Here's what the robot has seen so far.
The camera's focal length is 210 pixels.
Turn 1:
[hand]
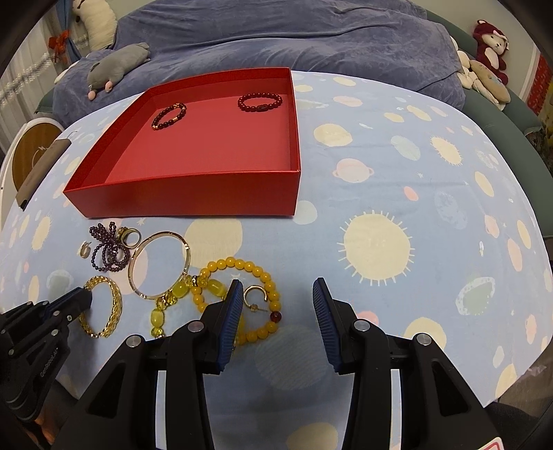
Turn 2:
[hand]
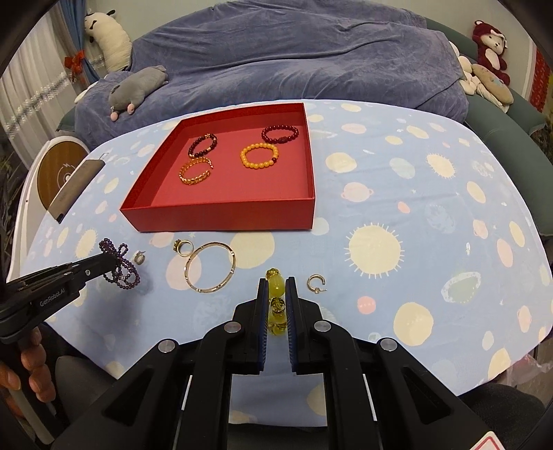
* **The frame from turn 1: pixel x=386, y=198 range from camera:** 7.4 inches
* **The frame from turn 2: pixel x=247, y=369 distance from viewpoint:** 2.6 inches
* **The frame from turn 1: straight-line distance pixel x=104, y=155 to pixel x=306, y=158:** 10.0 inches
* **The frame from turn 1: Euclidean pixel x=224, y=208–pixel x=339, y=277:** 4.0 inches
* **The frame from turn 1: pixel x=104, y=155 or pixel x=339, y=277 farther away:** pixel x=104, y=155
